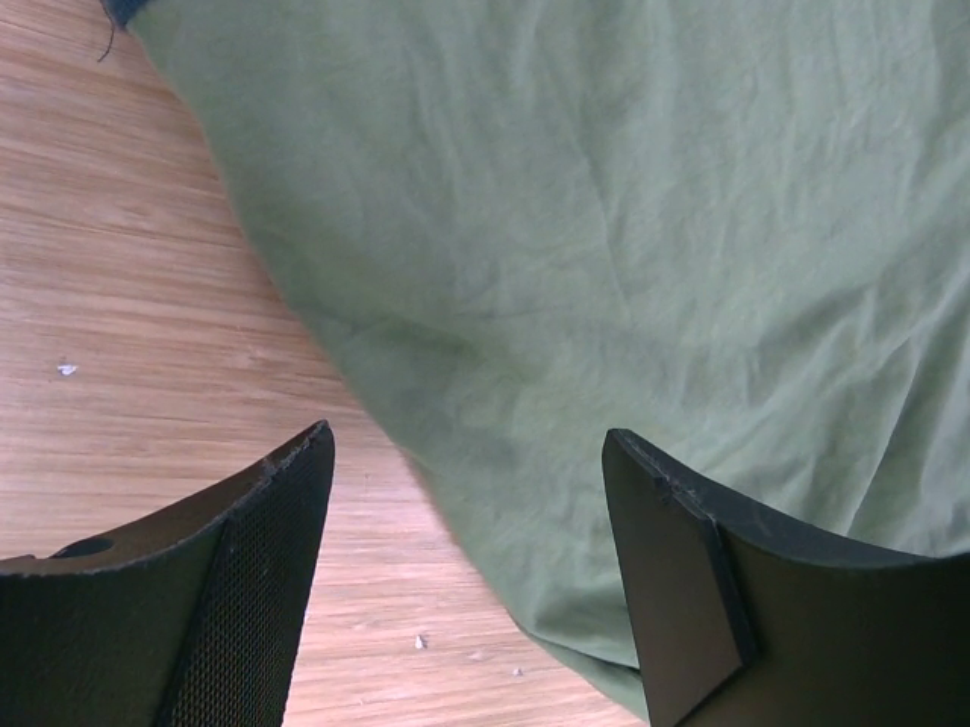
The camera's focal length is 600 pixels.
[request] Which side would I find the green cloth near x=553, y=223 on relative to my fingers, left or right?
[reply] Right
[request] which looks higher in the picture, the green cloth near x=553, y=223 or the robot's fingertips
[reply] The green cloth near x=553, y=223
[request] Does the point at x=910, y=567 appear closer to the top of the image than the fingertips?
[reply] No
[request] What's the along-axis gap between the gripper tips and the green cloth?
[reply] About 78 millimeters
